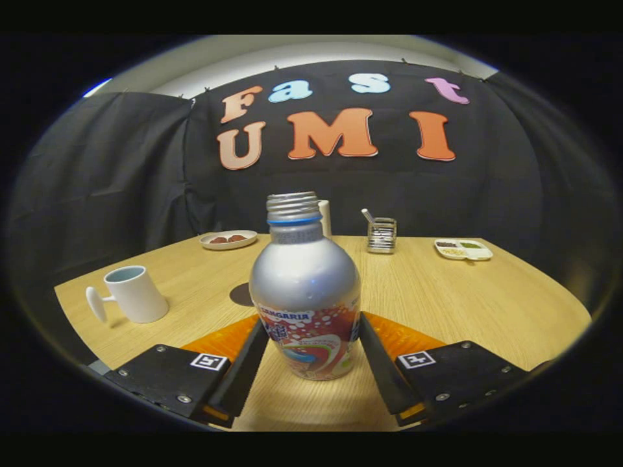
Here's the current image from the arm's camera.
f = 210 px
- How far does the dark round coaster at pixel 241,294 lie from the point of view of this shot (millimeters)?
= 321
- Need depth of the white cup at pixel 135,292 from the camera. Give it in millimeters.
= 197
- Give me the depth of point 246,281. Give it in millimeters.
= 377
